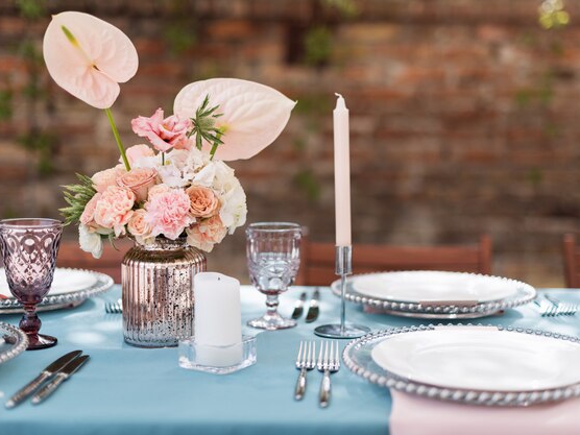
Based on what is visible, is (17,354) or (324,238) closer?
(17,354)

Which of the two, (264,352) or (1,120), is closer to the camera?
(264,352)

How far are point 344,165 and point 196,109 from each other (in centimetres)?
26

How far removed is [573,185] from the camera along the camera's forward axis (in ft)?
11.0

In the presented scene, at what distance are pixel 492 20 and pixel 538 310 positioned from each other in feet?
7.24

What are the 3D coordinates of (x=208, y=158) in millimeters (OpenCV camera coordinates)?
(-125, -91, 1176)

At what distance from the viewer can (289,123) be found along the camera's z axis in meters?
3.35

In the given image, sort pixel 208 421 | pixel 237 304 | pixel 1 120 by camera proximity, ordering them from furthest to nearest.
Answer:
pixel 1 120 → pixel 237 304 → pixel 208 421

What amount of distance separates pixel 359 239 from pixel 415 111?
2.01 feet

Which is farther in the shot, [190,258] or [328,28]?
[328,28]

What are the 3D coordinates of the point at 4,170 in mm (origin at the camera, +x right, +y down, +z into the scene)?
(-1231, -203, 3330)

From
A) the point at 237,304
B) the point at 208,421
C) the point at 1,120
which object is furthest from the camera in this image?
the point at 1,120

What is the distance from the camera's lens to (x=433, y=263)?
199 cm

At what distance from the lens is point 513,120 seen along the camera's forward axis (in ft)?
10.9

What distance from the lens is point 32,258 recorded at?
1.15 m

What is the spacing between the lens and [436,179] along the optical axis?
3363 millimetres

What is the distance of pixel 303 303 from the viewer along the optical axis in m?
1.49

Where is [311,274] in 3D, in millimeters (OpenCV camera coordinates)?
(56, 150, 2009)

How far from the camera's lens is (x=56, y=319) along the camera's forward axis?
1338 mm

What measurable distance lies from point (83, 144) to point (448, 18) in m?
1.67

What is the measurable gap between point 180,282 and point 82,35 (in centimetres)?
41

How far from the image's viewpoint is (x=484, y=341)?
1.08 m

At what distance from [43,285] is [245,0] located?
2.36 metres
